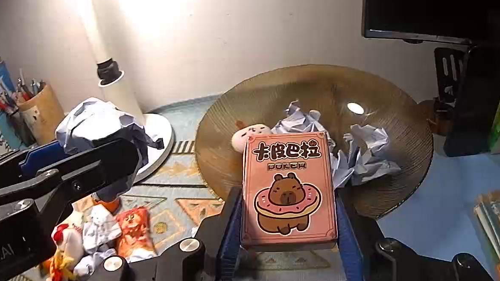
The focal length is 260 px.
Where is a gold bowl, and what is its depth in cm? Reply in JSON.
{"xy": [326, 89], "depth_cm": 40.4}
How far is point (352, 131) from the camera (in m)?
0.310
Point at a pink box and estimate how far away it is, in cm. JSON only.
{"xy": [288, 195], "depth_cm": 11.1}
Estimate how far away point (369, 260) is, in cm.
7.0
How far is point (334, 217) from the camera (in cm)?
10.4
